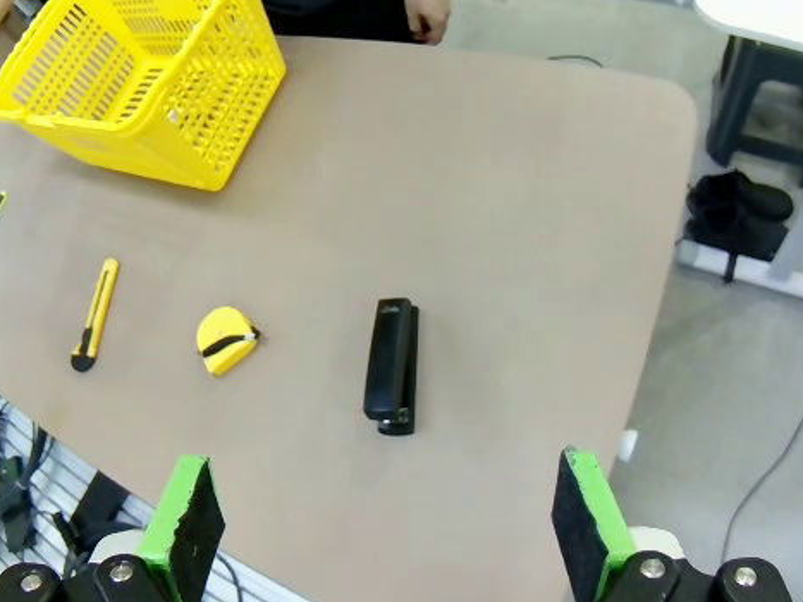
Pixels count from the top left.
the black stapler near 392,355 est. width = 1.6 inches
